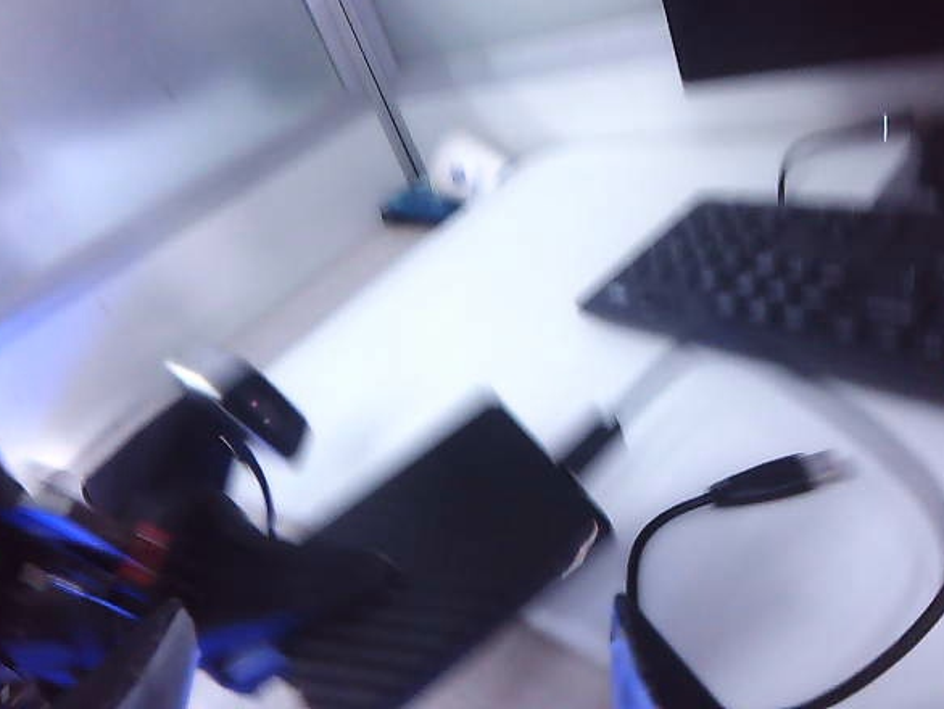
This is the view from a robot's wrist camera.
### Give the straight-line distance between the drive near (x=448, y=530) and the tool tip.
Roughly 0.157 m.

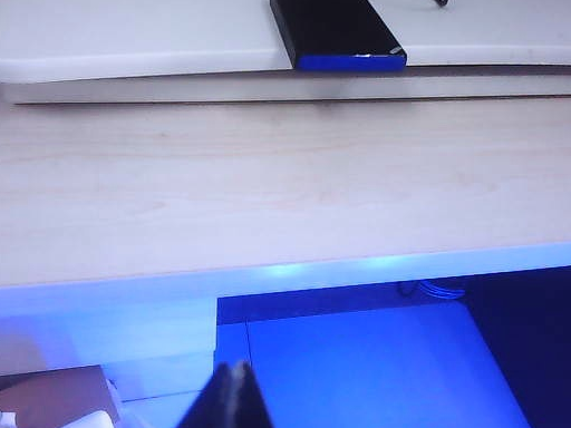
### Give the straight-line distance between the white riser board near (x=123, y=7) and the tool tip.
Roughly 0.356 m.

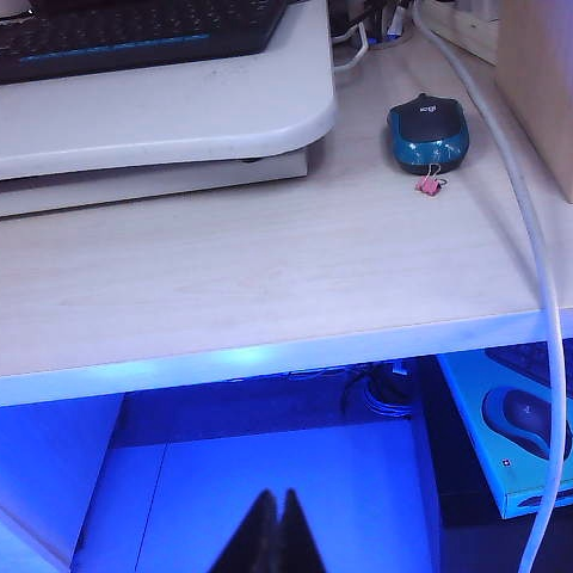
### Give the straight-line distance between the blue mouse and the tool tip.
Roughly 0.328 m.

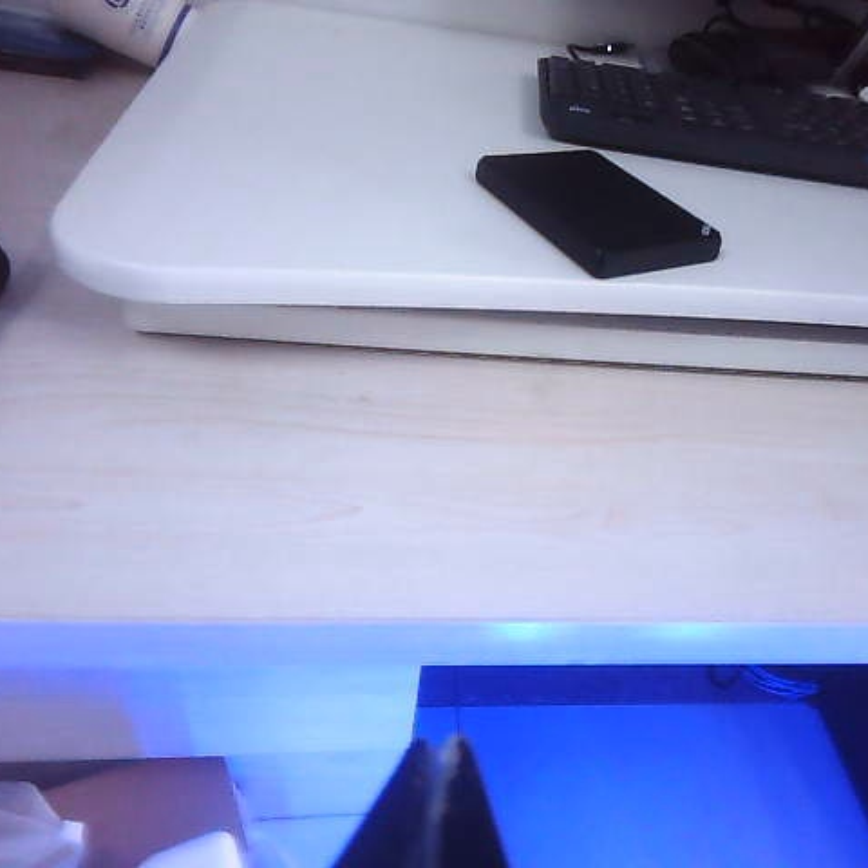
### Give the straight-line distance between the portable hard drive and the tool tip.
Roughly 0.353 m.

